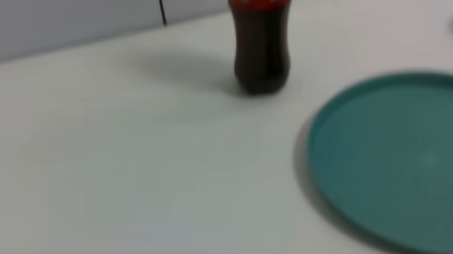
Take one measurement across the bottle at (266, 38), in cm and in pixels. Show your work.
True size ≈ 5.2 cm
Endpoints: (236, 38), (287, 38)
Apparent size = 287 - 236 = 51 px
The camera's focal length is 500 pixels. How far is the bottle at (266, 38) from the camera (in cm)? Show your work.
Distance = focal length × true size / apparent size = 500 × 5.2 / 51 = 51.0 cm
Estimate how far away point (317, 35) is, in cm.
64.4
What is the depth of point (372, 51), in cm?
60.4
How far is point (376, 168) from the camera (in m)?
0.47
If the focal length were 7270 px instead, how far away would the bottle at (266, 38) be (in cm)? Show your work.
Distance = focal length × true size / apparent size = 7270 × 5.2 / 51 = 741.3 cm
